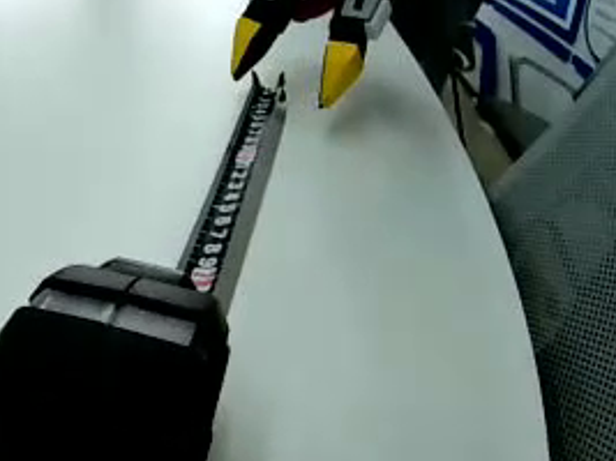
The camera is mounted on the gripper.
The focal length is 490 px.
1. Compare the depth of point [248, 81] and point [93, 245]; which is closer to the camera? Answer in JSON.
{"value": "point [93, 245]"}
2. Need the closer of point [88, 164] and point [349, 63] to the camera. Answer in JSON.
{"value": "point [88, 164]"}
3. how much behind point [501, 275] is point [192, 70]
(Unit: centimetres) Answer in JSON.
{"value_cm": 10.1}
